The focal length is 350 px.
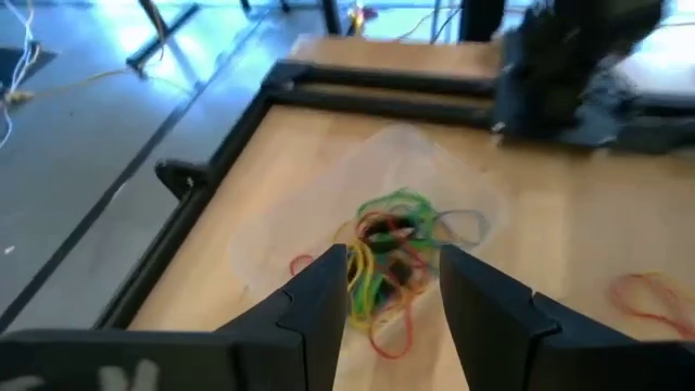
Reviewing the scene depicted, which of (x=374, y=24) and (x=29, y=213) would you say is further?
(x=374, y=24)

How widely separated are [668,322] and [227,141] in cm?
47.7

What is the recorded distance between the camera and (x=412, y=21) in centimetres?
214.3

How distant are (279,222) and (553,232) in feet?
0.91

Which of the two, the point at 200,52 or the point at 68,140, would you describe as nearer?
the point at 68,140

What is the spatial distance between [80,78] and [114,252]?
1.67m

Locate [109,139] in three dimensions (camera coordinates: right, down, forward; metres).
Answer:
(-1.381, -0.342, 1.992)

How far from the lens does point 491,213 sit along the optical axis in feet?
1.16

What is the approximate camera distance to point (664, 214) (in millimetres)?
326

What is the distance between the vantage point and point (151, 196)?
5.503ft

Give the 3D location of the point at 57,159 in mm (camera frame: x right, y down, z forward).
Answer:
(-1655, -227, 1960)

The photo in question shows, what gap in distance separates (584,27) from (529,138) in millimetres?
118

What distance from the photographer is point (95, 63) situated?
2.53 metres

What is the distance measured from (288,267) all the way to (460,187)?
0.20 metres

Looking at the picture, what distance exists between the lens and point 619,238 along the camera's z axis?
320mm

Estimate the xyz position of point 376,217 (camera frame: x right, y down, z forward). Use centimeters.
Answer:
(2.4, 1.7, 33.2)

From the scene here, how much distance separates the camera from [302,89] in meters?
0.50

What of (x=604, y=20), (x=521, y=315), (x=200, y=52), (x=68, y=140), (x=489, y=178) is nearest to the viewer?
(x=521, y=315)

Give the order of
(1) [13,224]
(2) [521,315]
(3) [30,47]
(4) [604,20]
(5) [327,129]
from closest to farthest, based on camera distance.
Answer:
(2) [521,315], (4) [604,20], (5) [327,129], (1) [13,224], (3) [30,47]

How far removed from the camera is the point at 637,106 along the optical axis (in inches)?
14.79

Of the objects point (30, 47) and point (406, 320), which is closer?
point (406, 320)

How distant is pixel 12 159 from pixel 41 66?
1044 mm

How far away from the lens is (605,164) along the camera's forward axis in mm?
368
